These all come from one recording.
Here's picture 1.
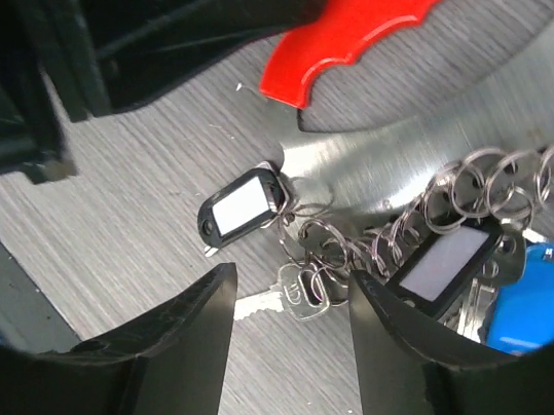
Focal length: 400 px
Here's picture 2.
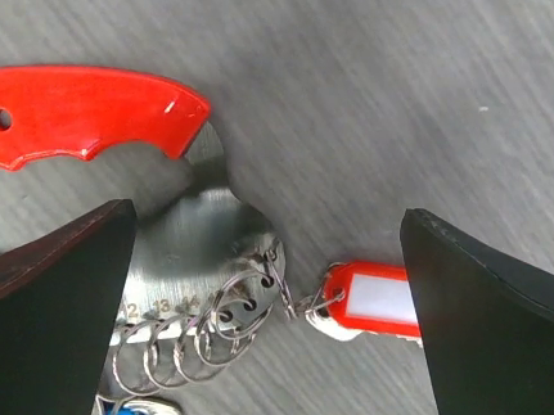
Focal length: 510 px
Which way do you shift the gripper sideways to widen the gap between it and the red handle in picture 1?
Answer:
left
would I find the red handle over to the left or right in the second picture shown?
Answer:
left
